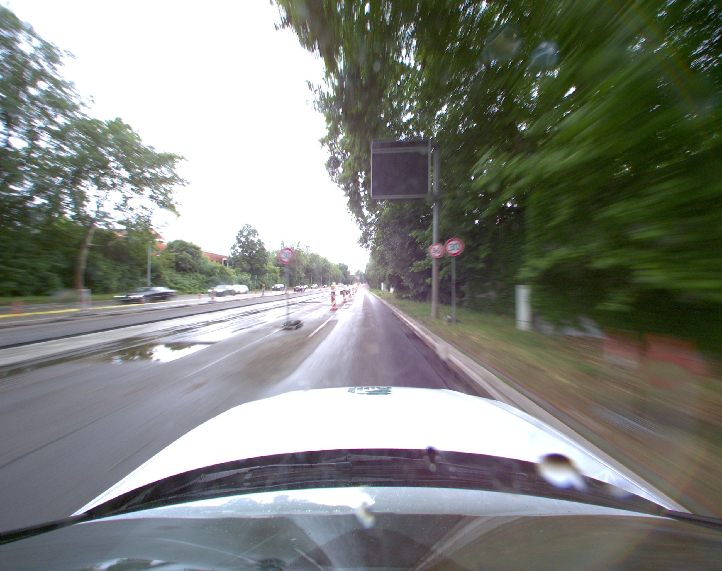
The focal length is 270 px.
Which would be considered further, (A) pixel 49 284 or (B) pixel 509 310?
(A) pixel 49 284

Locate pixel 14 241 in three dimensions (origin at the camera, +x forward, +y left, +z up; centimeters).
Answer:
(1944, 2528, 305)

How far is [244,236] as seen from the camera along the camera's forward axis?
58829 mm

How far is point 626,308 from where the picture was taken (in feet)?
22.3

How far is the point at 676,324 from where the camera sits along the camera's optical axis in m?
5.93

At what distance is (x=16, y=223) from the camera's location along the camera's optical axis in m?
20.6

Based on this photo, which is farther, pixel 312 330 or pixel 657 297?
pixel 312 330

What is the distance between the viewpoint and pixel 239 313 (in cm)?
1554

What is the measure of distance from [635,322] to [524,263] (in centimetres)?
285

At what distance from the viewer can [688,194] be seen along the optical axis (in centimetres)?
413

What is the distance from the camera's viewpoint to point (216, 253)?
212 ft

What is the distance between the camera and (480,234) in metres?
12.1

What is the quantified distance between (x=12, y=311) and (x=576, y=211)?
2656 cm

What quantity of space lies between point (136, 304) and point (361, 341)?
20.5 m

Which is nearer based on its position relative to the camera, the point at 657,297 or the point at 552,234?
the point at 657,297

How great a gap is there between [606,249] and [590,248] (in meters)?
0.45

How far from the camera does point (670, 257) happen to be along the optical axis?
4.52m

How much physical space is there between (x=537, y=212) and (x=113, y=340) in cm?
1278

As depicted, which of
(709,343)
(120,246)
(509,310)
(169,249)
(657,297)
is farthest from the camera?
(169,249)

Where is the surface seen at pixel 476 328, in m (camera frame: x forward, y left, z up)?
(7.94, -3.24, -1.30)

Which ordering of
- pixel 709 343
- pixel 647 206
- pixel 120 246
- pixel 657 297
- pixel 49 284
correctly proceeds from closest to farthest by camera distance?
pixel 647 206 < pixel 709 343 < pixel 657 297 < pixel 49 284 < pixel 120 246

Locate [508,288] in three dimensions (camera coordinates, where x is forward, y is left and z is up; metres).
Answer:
(11.53, -6.09, -0.18)

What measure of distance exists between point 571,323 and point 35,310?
2584 cm
